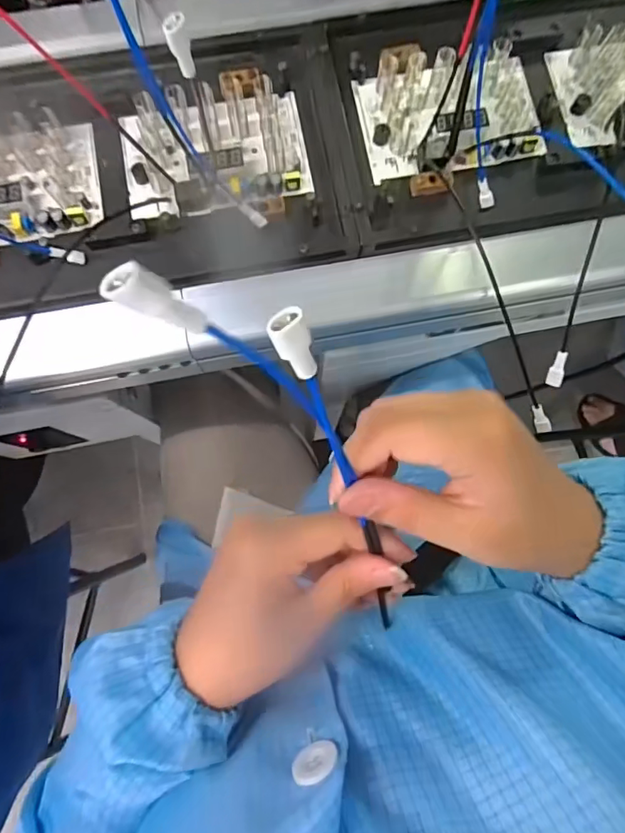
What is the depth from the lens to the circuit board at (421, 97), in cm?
37.0
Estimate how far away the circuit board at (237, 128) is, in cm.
36.6
